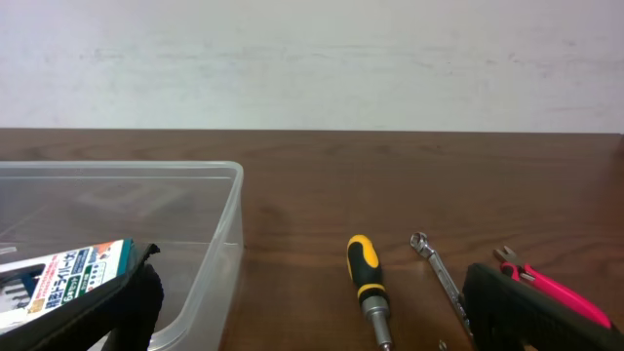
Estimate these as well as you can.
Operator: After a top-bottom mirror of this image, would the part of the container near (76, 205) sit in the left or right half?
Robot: left
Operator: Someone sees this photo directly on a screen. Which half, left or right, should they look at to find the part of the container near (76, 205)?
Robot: left
